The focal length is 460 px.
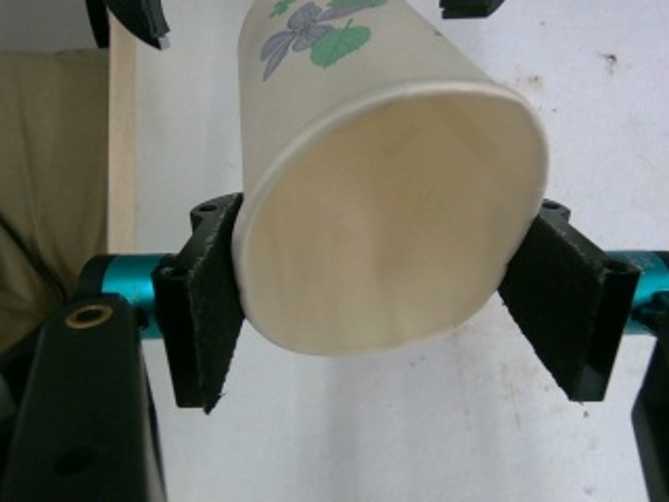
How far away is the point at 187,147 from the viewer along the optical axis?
0.221 m

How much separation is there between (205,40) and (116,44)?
0.045 meters

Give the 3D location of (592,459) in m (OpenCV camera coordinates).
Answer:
(0.116, 0.094, 0.202)

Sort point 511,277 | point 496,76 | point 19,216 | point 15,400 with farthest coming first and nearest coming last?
1. point 19,216
2. point 496,76
3. point 511,277
4. point 15,400

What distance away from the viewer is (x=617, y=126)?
0.801 ft

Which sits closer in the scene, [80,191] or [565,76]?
[565,76]

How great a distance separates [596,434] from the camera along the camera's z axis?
205 millimetres

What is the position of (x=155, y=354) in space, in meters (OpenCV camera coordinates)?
(-0.077, 0.045, 0.197)

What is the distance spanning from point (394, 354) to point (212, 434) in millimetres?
85

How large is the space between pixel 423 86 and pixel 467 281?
0.052 metres

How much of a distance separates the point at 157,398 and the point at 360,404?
87 millimetres

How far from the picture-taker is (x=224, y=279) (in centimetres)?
8.5

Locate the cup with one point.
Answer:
(387, 241)

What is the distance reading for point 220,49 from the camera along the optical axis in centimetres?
23.5

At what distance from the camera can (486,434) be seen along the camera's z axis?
0.659 ft

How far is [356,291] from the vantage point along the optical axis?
0.103 m

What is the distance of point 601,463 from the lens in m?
0.202

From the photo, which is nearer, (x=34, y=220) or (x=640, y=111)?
(x=640, y=111)
